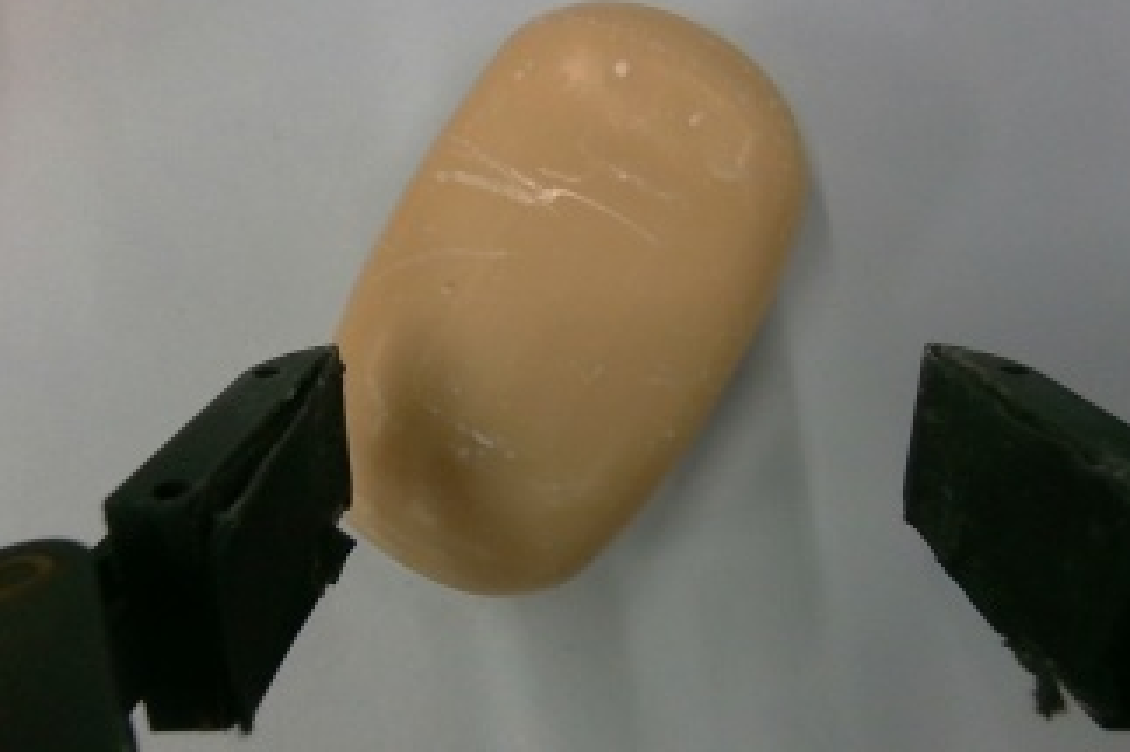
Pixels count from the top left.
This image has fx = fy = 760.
Can you tell whether the soap bar @ <568, 281> is broader than 100 mm?
a. Yes
b. No

b.

What is the real-world size of the soap bar @ <568, 281> at its longest?
a. 188 mm
b. 95 mm

b.

